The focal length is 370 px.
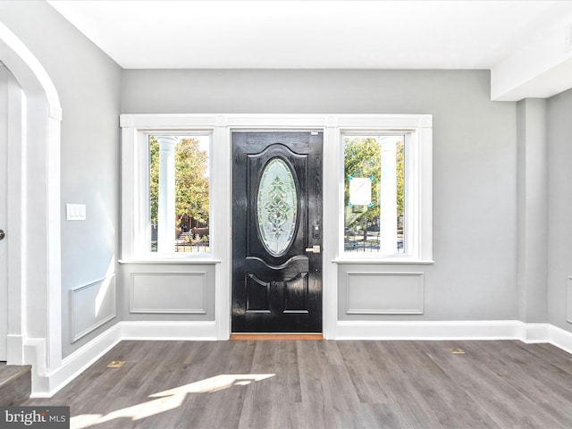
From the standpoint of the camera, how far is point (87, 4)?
8.59 ft

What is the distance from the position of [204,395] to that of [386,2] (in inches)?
118

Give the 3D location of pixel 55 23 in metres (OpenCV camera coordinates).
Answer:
(-1.65, -1.37, 2.68)

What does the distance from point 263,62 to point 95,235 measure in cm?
221

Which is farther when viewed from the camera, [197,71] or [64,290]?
[197,71]

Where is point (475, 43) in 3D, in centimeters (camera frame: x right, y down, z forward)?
(161, -146, 318)

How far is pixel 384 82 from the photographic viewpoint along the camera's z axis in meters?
3.73

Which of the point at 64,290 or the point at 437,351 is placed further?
the point at 437,351

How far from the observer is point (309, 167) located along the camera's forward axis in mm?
3781

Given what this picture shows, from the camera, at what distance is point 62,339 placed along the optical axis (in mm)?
2766

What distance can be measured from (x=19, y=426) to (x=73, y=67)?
248 cm

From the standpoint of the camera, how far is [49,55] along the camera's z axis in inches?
103

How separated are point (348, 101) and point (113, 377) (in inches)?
126

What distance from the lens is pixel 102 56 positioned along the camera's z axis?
3.35 meters

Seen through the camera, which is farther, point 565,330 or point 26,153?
point 565,330

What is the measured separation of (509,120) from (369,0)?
2116 mm

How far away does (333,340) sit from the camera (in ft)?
12.1

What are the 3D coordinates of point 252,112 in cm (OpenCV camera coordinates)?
(-33, -102, 372)

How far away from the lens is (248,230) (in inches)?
149

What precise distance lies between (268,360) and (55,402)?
1.55 meters

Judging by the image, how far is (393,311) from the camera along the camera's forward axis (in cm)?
373
